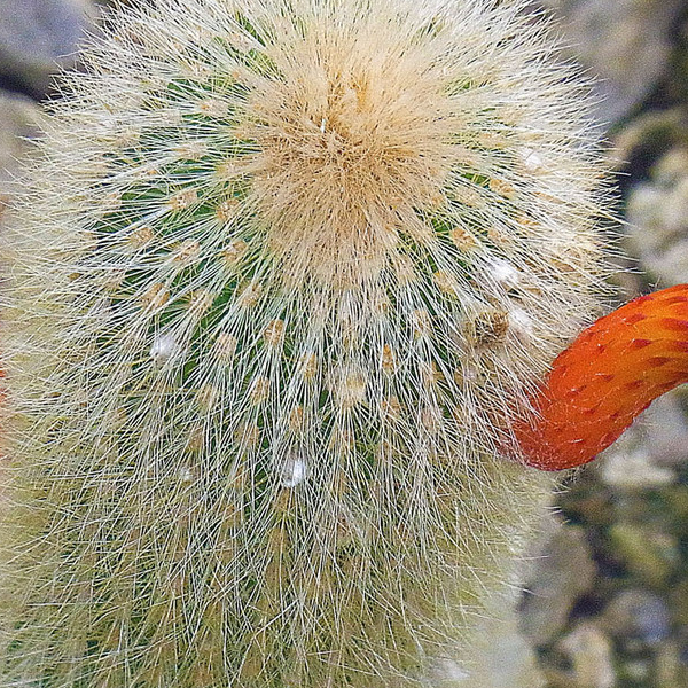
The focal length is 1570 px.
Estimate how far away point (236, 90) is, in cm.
13.6
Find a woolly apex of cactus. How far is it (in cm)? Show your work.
Position in the image: (326, 173)
Endpoints: (53, 123), (603, 227)
Span in the image = sqrt((603 - 53)^2 + (227 - 123)^2) = 560 px
Physical span ≈ 4.8 cm
Distance = focal length * physical span / span in the image = 1570 * 4.8 / 560 = 13.5 cm
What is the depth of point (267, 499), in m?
0.139
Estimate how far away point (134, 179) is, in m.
0.139
